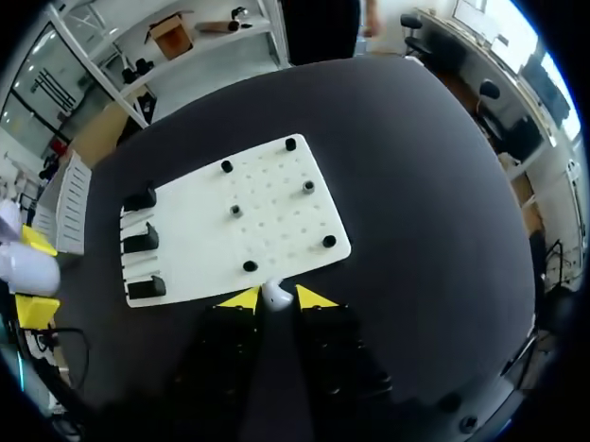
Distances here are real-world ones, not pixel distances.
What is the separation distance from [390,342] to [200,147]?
34.3 centimetres

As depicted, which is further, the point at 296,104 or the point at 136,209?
the point at 296,104

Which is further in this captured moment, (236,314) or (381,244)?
(381,244)

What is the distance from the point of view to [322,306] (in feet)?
0.293

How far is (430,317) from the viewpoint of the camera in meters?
0.169

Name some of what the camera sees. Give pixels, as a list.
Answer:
- white earbud (275, 294)

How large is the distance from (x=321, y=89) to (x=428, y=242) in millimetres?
271

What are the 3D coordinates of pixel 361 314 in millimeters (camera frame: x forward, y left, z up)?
(180, -68, -94)

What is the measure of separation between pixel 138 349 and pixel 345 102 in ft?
1.568

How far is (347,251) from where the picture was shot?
19.4 centimetres

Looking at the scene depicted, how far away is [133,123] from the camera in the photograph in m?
1.125

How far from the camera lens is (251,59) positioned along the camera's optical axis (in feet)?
4.000

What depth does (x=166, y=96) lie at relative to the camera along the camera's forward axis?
1.193 m

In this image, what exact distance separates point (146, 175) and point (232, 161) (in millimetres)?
158

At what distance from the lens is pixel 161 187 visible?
231 mm

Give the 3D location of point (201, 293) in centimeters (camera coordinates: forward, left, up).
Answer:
(19.1, 10.0, -8.0)

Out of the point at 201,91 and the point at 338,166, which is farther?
the point at 201,91

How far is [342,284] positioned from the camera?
190 mm
